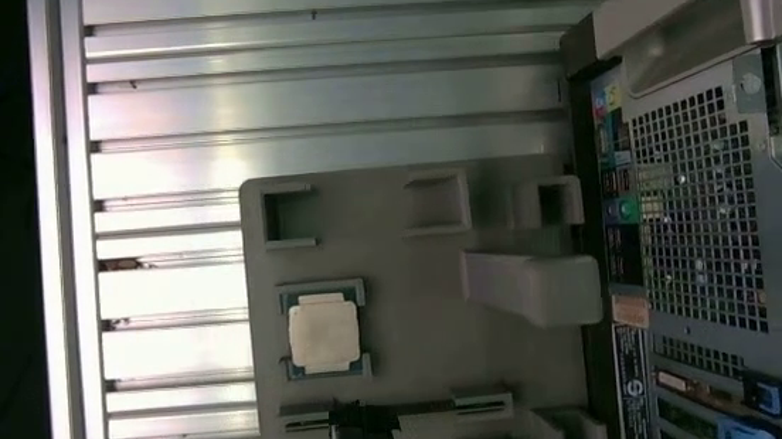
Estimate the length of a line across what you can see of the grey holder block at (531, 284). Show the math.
True size: about 2.8 cm
Edges: (530, 321), (532, 256)
Apparent size = sqrt((532 - 530)^2 + (321 - 256)^2) = 65 px
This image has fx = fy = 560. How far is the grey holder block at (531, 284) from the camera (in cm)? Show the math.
Distance from the camera = focal length * true size / apparent size = 560 * 2.8 / 65 = 24.1 cm
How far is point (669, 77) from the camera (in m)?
0.289
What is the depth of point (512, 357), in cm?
36.9
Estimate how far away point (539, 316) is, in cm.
23.4
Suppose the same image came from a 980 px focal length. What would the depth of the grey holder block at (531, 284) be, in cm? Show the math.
Distance from the camera = focal length * true size / apparent size = 980 * 2.8 / 65 = 42.2 cm
